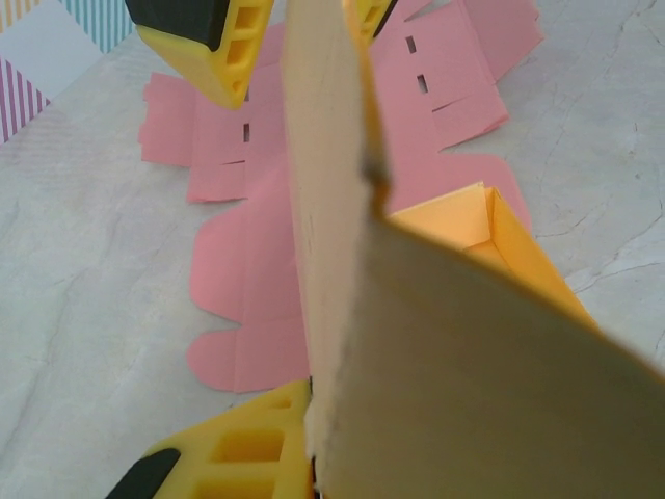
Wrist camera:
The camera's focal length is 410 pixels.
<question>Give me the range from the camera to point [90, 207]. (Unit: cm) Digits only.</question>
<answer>35.9</answer>
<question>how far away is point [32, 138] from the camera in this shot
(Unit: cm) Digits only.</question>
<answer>45.2</answer>
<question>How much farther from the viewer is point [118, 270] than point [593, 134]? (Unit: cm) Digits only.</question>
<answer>5.8</answer>
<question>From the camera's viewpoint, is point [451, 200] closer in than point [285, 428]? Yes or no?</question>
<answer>No</answer>
